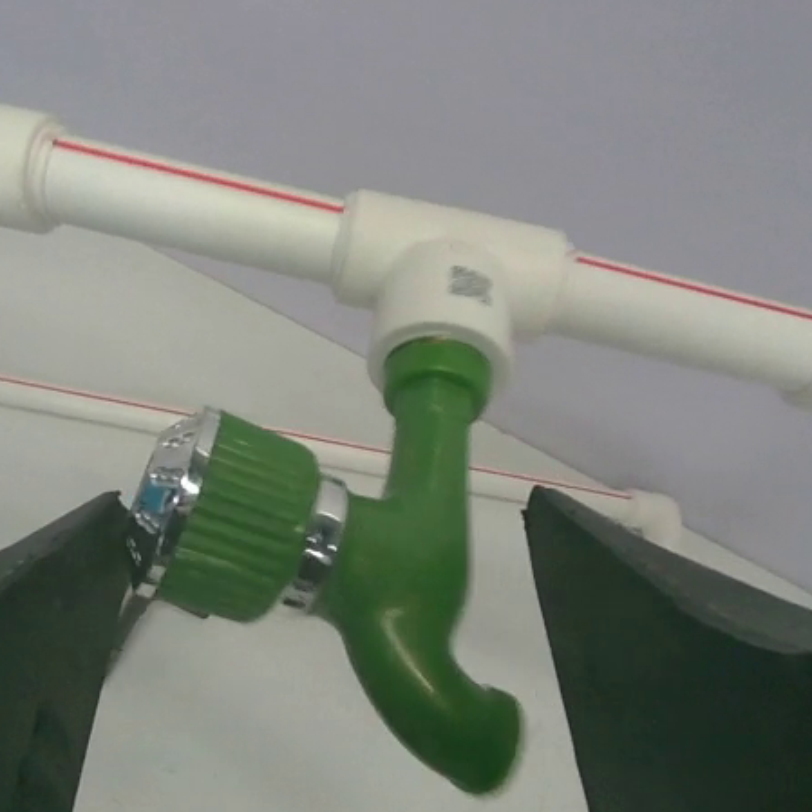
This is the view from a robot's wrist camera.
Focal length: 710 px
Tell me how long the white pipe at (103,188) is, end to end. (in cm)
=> 7.7cm
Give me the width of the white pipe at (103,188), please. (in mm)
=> 21mm
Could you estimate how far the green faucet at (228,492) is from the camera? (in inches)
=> 5.1in
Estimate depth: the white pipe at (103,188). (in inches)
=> 7.3in
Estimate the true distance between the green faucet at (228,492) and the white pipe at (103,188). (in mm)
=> 102mm
